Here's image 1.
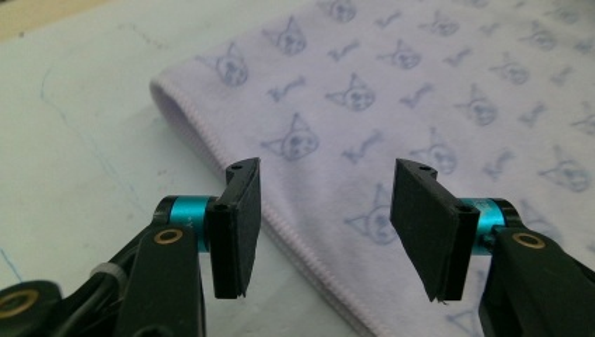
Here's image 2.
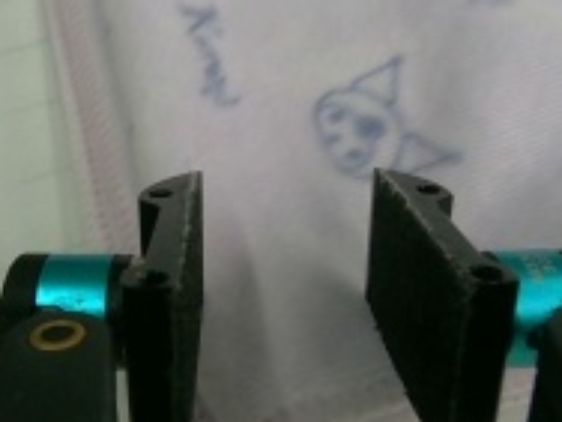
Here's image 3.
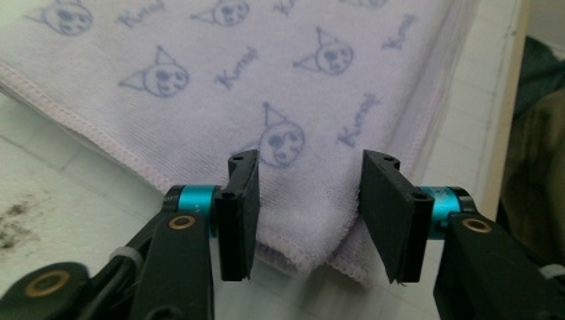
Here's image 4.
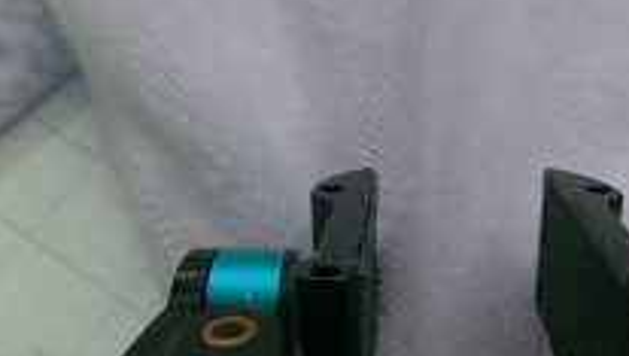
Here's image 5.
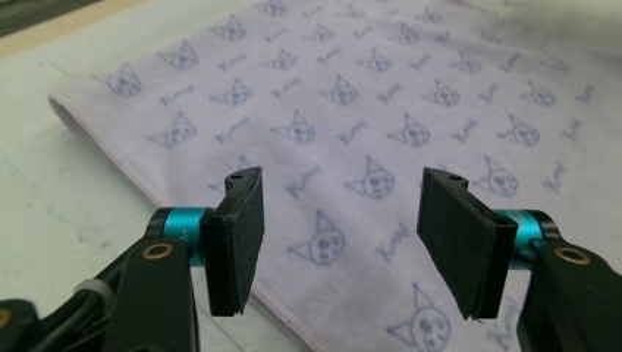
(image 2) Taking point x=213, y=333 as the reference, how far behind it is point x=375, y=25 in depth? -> 49mm
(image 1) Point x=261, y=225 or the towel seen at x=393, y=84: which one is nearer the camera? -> point x=261, y=225
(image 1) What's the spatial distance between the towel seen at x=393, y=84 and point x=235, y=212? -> 166mm
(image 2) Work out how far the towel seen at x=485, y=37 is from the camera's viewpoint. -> 155mm
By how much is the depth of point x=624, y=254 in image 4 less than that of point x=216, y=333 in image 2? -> 39mm
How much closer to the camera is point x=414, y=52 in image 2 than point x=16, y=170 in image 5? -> 40mm
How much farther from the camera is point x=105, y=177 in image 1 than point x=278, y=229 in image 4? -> 48mm
